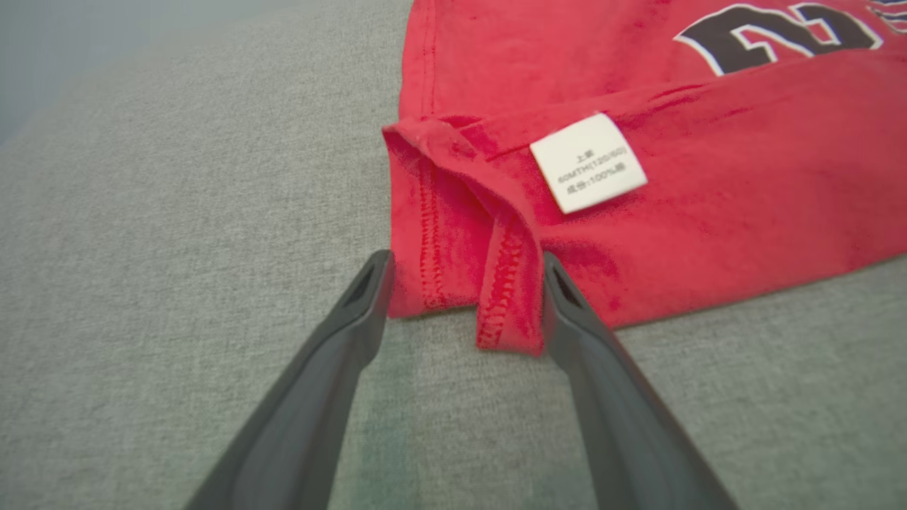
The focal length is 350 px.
(1) How much is the width of the white label at (584, 154)? Answer in a sentence.
Solution: The white label at (584, 154) measures 2.6 centimetres across.
(2) From the white label at (584, 154), how far is the red cloth at (767, 210)? Answer in a sentence.
Solution: The actual distance between the white label at (584, 154) and the red cloth at (767, 210) is close to 5.8 centimetres.
